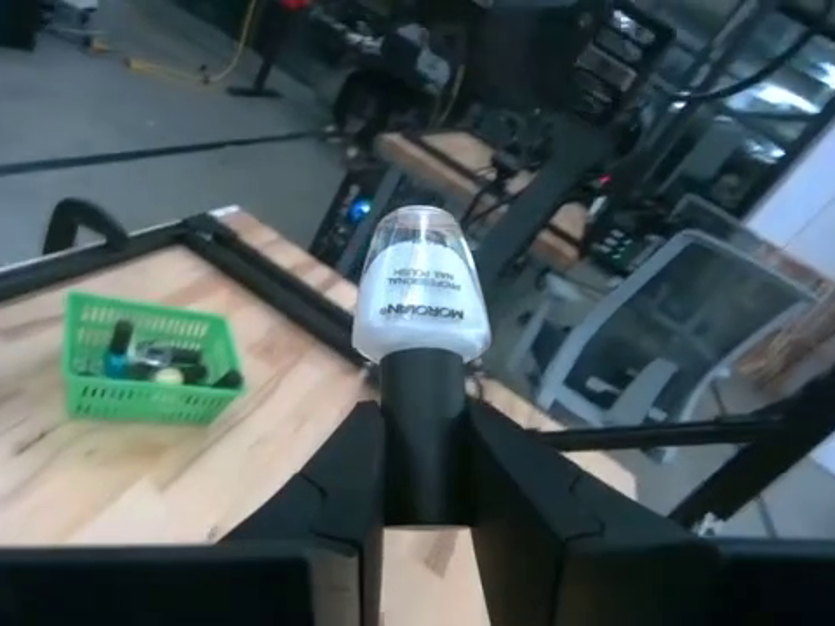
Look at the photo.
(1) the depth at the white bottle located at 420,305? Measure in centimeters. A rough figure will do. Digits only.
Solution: 11
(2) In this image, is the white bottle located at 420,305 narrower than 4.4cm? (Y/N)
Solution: Y.
